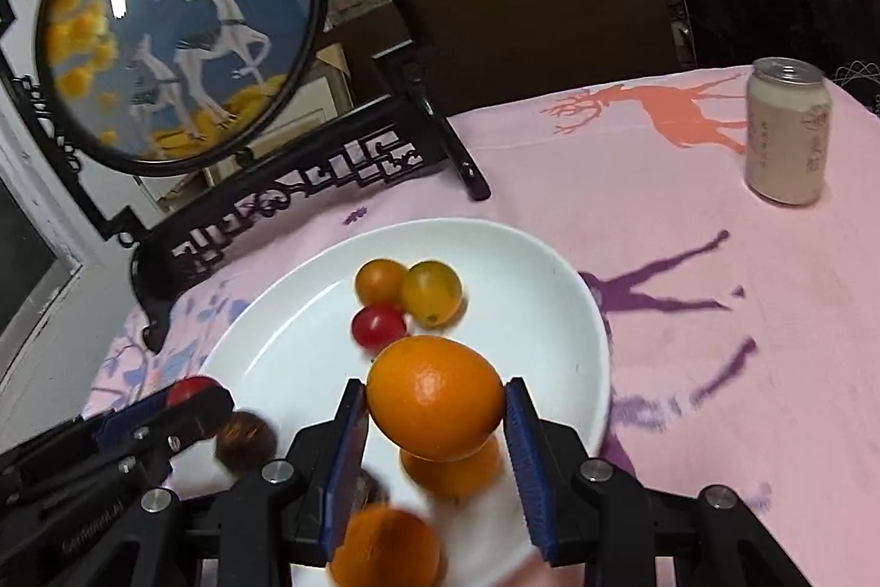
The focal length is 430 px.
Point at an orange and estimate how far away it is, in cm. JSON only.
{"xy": [435, 394], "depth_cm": 10.8}
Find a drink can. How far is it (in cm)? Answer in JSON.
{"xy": [781, 163], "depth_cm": 20.1}
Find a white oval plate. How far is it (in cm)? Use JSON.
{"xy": [285, 360], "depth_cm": 28.0}
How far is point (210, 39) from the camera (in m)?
0.293
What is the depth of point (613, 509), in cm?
6.3
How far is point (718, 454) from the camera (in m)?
0.144
